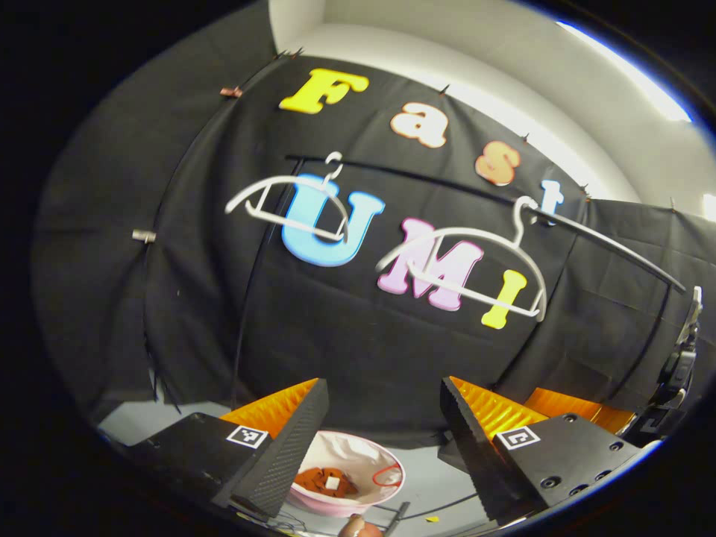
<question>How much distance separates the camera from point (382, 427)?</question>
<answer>About 919mm from the camera.</answer>
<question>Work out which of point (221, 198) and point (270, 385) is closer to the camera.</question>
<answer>Looks like point (221, 198).</answer>
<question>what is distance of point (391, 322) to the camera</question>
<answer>Around 844mm.</answer>
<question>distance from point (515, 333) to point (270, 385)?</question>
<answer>The distance is about 1121mm.</answer>
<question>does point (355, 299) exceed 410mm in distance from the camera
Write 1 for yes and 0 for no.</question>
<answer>1</answer>
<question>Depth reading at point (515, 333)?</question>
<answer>I'd say 848mm.</answer>
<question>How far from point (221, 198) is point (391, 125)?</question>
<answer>They're about 725mm apart.</answer>
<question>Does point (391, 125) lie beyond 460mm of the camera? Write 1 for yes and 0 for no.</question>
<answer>1</answer>
